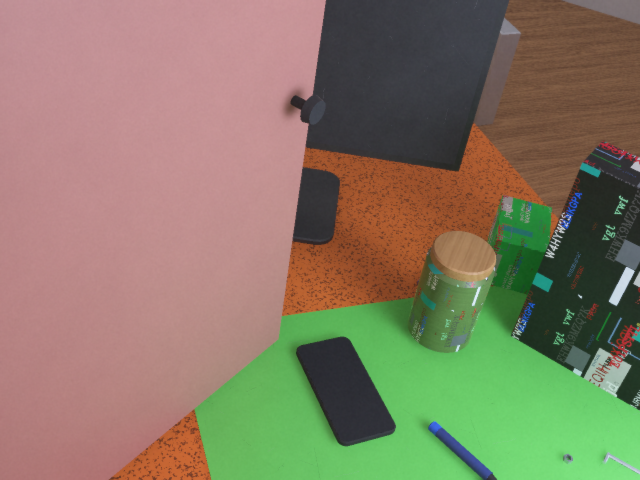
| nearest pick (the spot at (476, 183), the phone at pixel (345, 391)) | the phone at pixel (345, 391) |
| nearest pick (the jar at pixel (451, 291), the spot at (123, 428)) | the spot at (123, 428) |
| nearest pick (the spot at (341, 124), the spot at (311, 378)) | the spot at (311, 378) |
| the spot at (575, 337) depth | 101.1 centimeters |
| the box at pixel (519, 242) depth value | 109.5 centimeters |
